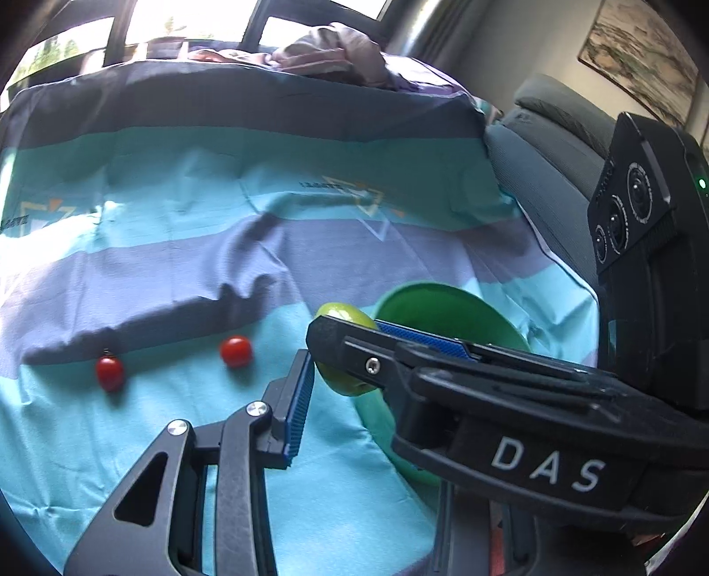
In the actual world, the striped cloth @ (177, 275) is how far from the spot at (175, 215)?
a: 183 mm b: 47 mm c: 116 mm d: 74 mm
c
Report the depth value at the striped cloth @ (177, 275).
a: 458 mm b: 130 mm c: 244 mm
c
How far does the camera sit from the green bowl @ (443, 301)?
a: 283 mm b: 699 mm c: 445 mm d: 180 mm
a
How much distance lies between the green bowl @ (443, 301) and the spot at (134, 211), point to point?
a: 128 mm b: 420 mm c: 232 mm
b
Along the viewing direction, how far away is the spot at (240, 119)?
a: 766 mm b: 398 mm
b
Is the spot at (175, 215) further away from the camera than the spot at (387, 309)?
a: Yes b: No
a
Less than 700 mm between the lens and the spot at (386, 172)?
a: Yes b: No
a
